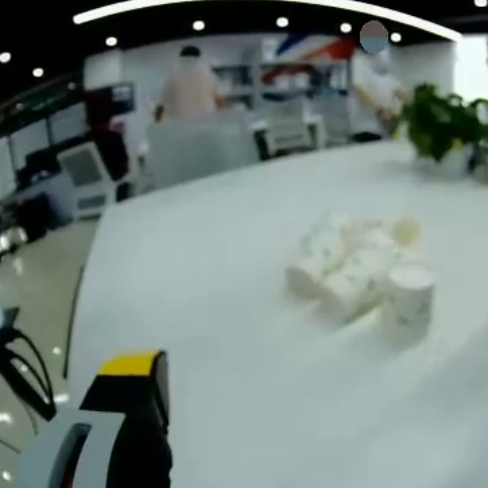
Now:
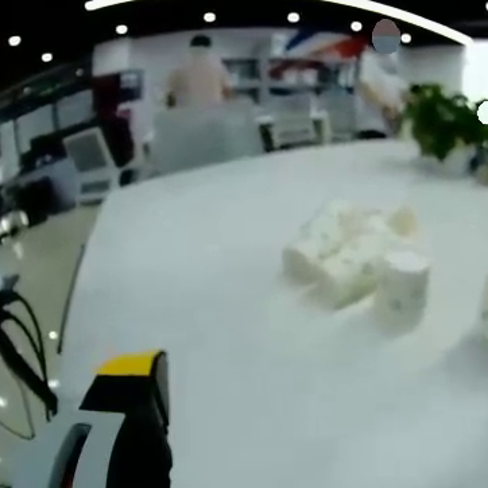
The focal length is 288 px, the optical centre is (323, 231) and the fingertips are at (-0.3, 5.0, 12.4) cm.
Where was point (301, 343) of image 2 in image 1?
[308, 362]
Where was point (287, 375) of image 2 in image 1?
[296, 395]
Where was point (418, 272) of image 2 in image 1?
[423, 289]
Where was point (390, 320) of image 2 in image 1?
[396, 334]
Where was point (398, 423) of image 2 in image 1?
[407, 440]
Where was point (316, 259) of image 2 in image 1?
[319, 277]
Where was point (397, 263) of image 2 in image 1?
[402, 281]
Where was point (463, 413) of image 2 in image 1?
[467, 422]
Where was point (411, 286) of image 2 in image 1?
[417, 302]
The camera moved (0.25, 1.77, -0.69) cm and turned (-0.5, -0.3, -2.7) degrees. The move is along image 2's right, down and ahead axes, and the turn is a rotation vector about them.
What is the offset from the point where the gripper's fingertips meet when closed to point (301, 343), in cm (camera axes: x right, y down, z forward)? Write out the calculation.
Match in image 1: (308, 362)
Lens distortion: too large to triangulate
Depth by eye ≈ 30.2 cm
Right of the camera ≈ -2.5 cm
Down from the camera ≈ 12.4 cm
From the fingertips = (right, down, depth) − fingertips = (-2.5, 12.4, 30.2) − (-0.3, 5.0, 12.4) = (-2.2, 7.4, 17.8) cm
Between the fingers? no
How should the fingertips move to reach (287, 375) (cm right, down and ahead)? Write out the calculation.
Match in image 1: (296, 395)
Lens distortion: too large to triangulate
Depth by eye ≈ 26.2 cm
Right of the camera ≈ -3.6 cm
Down from the camera ≈ 14.5 cm
From the fingertips = (right, down, depth) − fingertips = (-3.6, 14.5, 26.2) − (-0.3, 5.0, 12.4) = (-3.3, 9.5, 13.8) cm
Between the fingers? no
